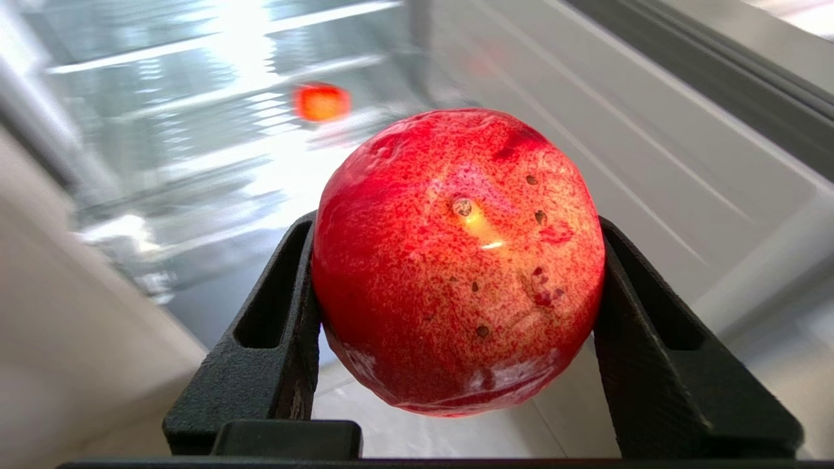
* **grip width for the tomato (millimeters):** 65
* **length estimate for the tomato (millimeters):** 101
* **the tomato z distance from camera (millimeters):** 717
